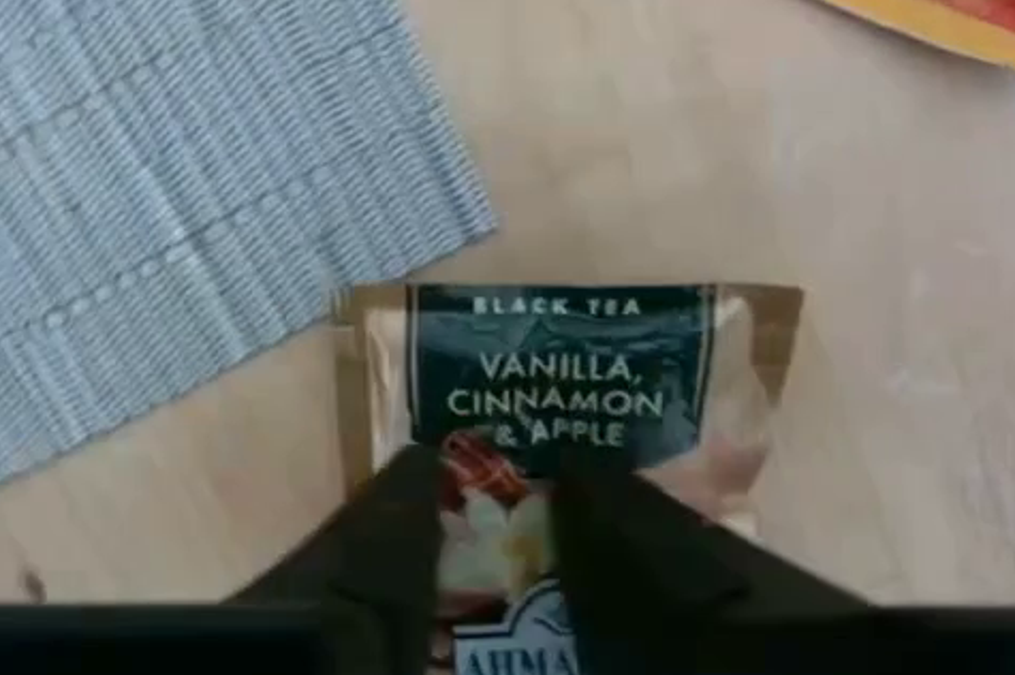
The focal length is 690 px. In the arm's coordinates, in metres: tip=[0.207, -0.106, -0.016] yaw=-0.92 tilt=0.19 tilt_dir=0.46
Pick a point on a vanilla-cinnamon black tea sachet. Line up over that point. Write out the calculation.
Vanilla-cinnamon black tea sachet: pixel (580, 436)
Where the gripper would land: (492, 462)
Offset right in the image: about 0.009 m
Offset up in the image: about 0.011 m
Image right, in the arm's axes = (cos(yaw), sin(yaw)) = (cos(-0.92), sin(-0.92)) = (0.606, -0.796)
Image up, in the arm's axes = (-sin(yaw), cos(yaw)) = (0.796, 0.606)
Move = offset right * image right + offset up * image up = 0.009 * (0.606, -0.796) + 0.011 * (0.796, 0.606) = (0.014, 0.000) m
New position = tip + move = (0.207, -0.106) + (0.014, 0.000) = (0.221, -0.106) m
Distance to move = sqrt(0.014^2 + 0.000^2) = 0.014 m
Lined up to begin with (within 0.02 m)? 0.014 < 0.02, so yes
